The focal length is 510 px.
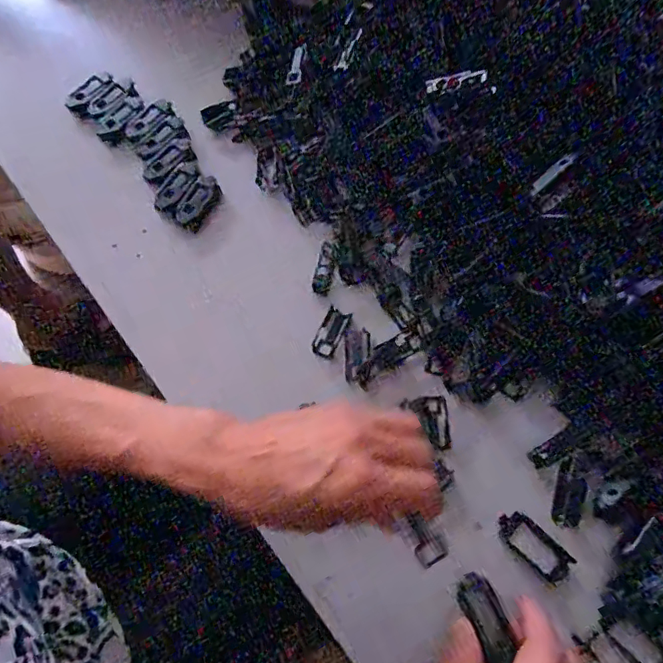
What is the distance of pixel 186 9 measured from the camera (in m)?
0.52

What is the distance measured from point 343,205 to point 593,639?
1.156ft

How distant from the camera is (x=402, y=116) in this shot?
0.42 meters

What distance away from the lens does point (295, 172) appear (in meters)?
0.44

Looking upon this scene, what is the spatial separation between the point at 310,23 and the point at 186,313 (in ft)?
0.91

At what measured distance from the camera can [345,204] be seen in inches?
16.83

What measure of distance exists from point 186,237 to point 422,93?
225 millimetres

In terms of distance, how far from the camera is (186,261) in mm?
430

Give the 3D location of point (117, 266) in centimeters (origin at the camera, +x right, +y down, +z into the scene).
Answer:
(-17.9, -5.5, 43.0)

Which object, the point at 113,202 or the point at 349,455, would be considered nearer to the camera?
the point at 349,455

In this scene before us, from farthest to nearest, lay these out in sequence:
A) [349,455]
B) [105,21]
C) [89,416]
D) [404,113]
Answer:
1. [105,21]
2. [404,113]
3. [89,416]
4. [349,455]

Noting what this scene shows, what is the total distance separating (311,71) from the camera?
0.45 m

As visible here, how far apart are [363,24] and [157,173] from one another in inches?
8.53

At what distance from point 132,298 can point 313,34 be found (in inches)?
10.92

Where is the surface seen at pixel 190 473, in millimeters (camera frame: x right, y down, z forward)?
(-76, 76, 275)

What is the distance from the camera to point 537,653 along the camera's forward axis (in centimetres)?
26.9

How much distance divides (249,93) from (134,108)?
105 millimetres

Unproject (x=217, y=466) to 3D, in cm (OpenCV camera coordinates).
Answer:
(-6.1, 7.2, 27.4)

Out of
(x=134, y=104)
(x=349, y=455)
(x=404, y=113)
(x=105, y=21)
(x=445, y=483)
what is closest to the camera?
(x=349, y=455)

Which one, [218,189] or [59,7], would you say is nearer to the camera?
[218,189]

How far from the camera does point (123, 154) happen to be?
1.497 ft

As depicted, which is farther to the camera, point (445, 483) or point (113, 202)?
point (113, 202)

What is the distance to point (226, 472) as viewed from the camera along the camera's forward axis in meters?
0.27
